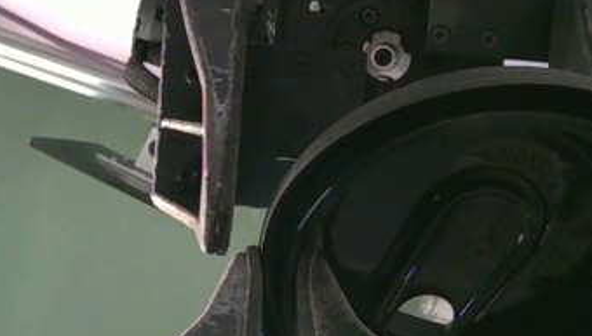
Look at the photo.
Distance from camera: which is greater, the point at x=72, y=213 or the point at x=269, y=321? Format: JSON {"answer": "point at x=72, y=213"}
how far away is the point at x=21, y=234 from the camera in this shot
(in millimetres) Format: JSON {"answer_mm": 1089}
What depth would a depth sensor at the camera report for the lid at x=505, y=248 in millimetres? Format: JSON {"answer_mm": 153}
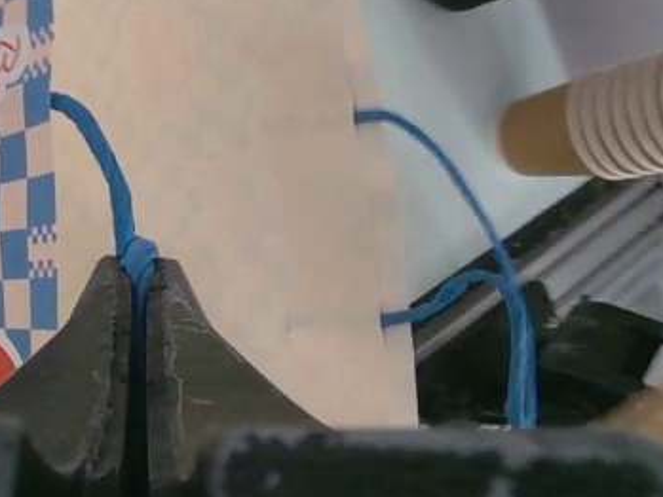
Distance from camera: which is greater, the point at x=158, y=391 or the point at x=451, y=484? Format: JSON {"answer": "point at x=158, y=391"}
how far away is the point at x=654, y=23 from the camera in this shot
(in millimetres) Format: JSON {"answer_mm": 813}
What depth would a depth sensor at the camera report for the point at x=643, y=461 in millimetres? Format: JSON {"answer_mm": 38}
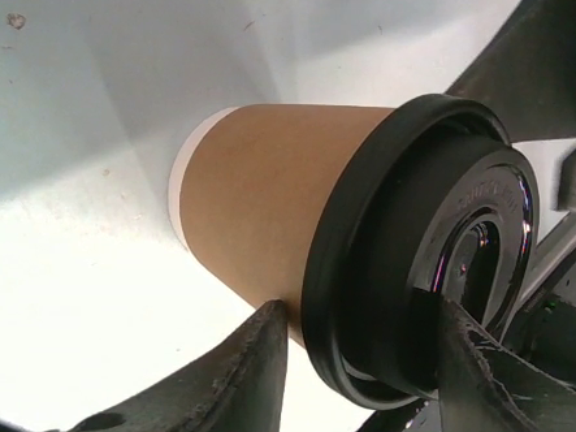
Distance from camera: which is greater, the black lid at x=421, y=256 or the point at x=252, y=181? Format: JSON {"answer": "point at x=252, y=181"}
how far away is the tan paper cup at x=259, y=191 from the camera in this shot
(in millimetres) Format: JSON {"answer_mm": 148}
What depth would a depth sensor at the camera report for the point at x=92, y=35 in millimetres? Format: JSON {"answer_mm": 163}
